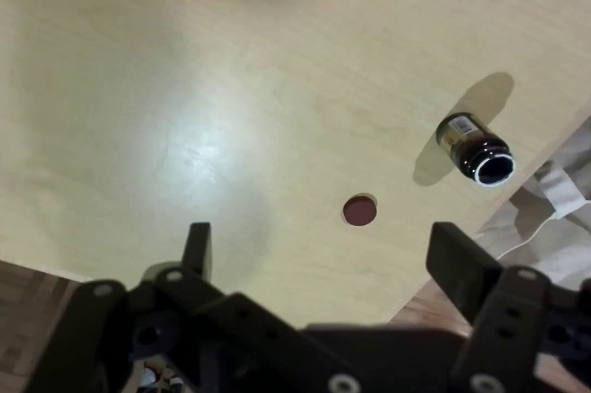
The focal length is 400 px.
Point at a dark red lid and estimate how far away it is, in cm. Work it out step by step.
Position in the image: (360, 211)
Edges: (342, 209), (376, 209)
Apparent size = 376 - 342 = 34 px
True size ≈ 4.3 cm
Distance = focal length · true size / apparent size = 400 · 4.3 / 34 = 50.6 cm
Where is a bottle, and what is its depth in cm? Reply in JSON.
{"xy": [470, 144], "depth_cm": 39.1}
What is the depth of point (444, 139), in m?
0.430
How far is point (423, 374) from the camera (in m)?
0.083
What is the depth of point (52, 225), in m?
0.525
